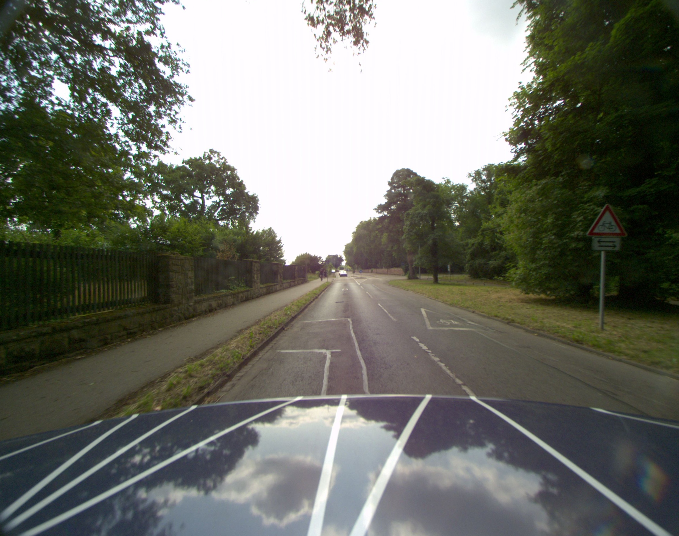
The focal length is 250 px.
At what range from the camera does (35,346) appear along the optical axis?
3936 mm

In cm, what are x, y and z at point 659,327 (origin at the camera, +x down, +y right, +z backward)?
(151, 818, -620)

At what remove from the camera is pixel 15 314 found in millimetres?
3928

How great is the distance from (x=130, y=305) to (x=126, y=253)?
28.2m

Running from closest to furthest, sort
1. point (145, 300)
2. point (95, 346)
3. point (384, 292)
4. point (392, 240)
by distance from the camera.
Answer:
1. point (95, 346)
2. point (145, 300)
3. point (384, 292)
4. point (392, 240)

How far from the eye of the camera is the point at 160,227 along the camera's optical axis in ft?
93.4

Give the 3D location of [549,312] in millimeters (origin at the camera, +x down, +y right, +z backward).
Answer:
(1502, 7137, -8348)

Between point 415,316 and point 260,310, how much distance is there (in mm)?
6214

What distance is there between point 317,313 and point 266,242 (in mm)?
29605

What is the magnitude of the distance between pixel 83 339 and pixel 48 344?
531 mm

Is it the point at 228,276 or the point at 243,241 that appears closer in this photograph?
the point at 228,276

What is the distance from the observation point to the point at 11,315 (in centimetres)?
389

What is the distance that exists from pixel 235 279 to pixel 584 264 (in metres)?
13.7

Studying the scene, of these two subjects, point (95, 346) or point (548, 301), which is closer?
point (95, 346)

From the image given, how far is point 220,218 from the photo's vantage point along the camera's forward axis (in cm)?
4906

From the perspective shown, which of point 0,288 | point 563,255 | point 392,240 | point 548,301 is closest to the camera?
point 0,288

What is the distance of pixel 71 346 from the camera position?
174 inches

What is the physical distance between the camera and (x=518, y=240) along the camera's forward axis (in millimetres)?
10235

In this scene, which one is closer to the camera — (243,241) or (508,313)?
(508,313)

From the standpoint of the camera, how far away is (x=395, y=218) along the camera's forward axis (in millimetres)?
36299

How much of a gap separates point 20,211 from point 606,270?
645 inches

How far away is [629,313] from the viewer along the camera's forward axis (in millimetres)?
7945

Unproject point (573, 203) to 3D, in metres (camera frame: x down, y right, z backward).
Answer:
(-2.43, 8.82, -9.28)
